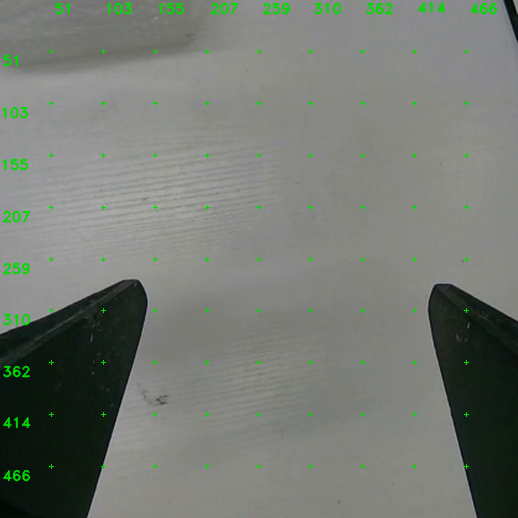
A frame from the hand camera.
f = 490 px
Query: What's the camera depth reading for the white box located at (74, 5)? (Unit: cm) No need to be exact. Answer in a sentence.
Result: The camera is separated from the white box located at (74, 5) by 24 cm.
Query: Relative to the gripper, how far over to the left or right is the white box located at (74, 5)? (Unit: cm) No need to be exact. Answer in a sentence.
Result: The left/right displacement of the white box located at (74, 5) relative to the tool tip is 11 cm left.
